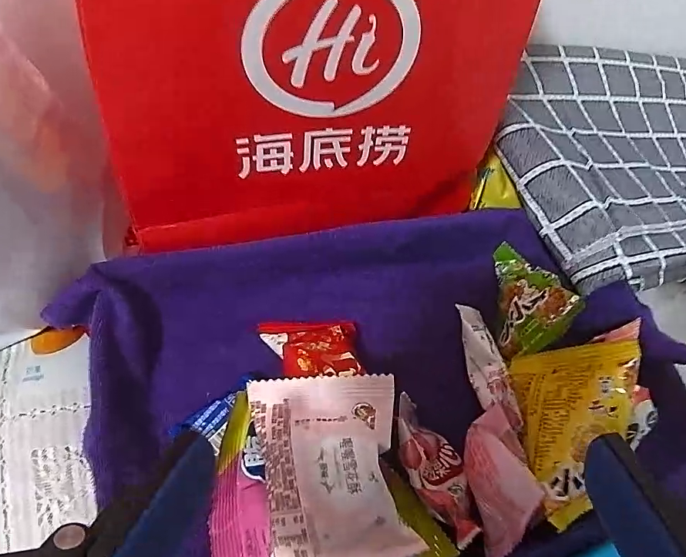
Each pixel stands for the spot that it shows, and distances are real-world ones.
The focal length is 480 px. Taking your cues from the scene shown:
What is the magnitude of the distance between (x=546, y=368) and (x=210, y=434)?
0.170 metres

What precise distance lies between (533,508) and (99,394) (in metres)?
0.213

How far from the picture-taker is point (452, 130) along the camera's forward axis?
26.5 cm

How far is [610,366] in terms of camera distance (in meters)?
0.186

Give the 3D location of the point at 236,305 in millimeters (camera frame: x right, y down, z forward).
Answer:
(-65, 16, 284)

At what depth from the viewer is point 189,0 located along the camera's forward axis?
0.543 feet

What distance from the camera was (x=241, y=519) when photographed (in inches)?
6.91

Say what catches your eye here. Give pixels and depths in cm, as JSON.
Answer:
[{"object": "pale pink packet", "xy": [331, 487], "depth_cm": 14.6}, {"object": "purple cloth", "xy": [223, 294], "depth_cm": 28.3}, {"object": "magenta wrapper", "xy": [239, 548], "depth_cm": 17.0}, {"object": "strawberry candy", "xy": [435, 471], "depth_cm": 18.8}]

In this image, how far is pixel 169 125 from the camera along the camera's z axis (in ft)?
0.701

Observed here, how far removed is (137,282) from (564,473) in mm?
246

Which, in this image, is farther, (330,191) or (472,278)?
(472,278)

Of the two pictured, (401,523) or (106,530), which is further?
(401,523)

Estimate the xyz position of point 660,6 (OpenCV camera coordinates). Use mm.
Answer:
(316, -292, 348)

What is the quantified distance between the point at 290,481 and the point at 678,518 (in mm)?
120

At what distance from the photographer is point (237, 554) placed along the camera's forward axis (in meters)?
0.170

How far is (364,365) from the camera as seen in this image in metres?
0.268

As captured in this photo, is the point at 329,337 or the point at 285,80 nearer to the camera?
the point at 285,80

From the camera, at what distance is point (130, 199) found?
242 millimetres
